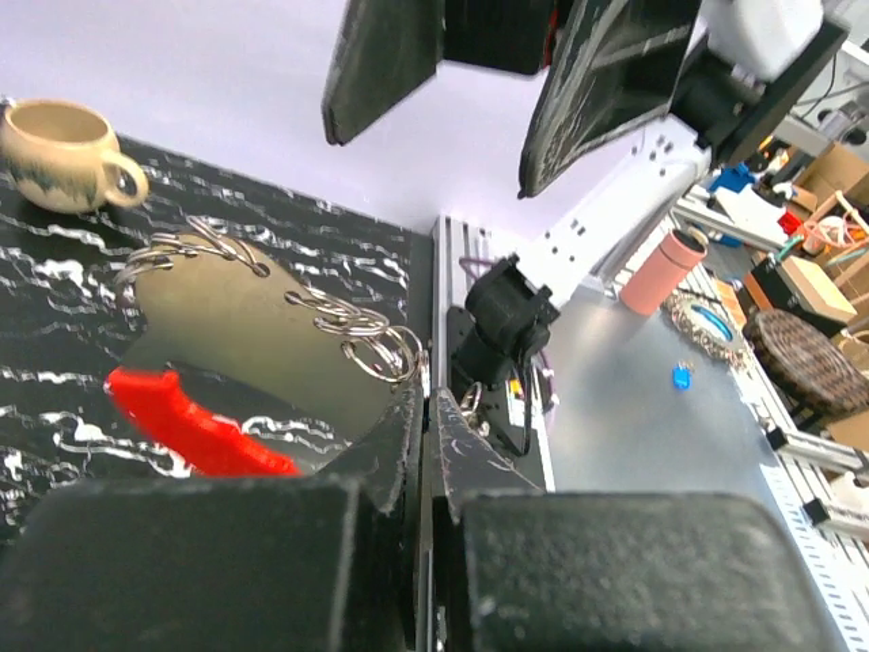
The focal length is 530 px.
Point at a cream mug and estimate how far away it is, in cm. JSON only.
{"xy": [64, 162], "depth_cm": 50.1}
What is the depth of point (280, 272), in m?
0.617
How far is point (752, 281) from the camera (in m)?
2.507
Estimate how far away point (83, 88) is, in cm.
69.0
